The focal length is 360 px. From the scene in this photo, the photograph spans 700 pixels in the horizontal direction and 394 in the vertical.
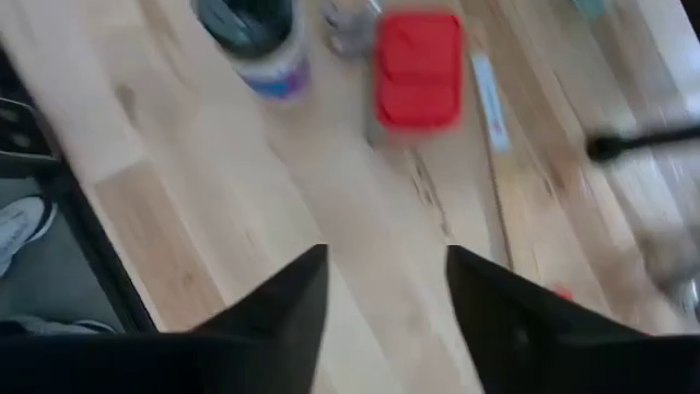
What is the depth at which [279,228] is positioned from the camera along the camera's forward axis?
26.7 cm

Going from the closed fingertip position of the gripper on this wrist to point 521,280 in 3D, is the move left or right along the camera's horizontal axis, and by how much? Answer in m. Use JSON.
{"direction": "right", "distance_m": 0.026}

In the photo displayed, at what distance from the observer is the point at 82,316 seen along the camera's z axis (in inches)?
10.23

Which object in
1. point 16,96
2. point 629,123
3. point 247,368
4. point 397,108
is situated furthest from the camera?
point 629,123

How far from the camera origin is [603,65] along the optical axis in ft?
0.924

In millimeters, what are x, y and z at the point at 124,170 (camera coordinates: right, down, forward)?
(-172, -21, 260)

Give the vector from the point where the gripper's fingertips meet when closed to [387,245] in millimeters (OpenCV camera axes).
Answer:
(14, 17, 162)

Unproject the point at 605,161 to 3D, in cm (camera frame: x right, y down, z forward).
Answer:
(19.6, -3.0, 27.6)

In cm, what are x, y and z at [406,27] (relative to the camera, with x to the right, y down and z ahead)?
(2.7, -9.2, 19.0)

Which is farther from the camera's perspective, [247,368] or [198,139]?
[198,139]

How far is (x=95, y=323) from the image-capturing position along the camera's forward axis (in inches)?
10.20

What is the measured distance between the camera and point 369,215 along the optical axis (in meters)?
0.271

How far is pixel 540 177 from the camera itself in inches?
10.96

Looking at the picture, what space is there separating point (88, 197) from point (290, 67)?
0.613 feet

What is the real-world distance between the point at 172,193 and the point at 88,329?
11.9cm

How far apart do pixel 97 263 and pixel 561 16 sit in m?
0.404

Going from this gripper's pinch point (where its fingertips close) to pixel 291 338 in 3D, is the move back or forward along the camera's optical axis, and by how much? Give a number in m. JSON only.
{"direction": "back", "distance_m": 0.044}

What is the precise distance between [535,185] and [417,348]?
0.517 feet

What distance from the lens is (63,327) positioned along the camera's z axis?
0.851ft

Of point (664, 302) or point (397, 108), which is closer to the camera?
point (397, 108)

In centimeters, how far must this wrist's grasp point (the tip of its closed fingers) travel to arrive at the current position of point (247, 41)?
11.7

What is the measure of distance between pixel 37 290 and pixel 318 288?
288 millimetres

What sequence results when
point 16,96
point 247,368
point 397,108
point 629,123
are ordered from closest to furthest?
point 247,368 < point 397,108 < point 16,96 < point 629,123

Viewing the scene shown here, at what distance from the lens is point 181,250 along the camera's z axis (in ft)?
0.861

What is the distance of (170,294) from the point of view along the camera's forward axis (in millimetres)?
262

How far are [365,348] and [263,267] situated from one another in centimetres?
10.0
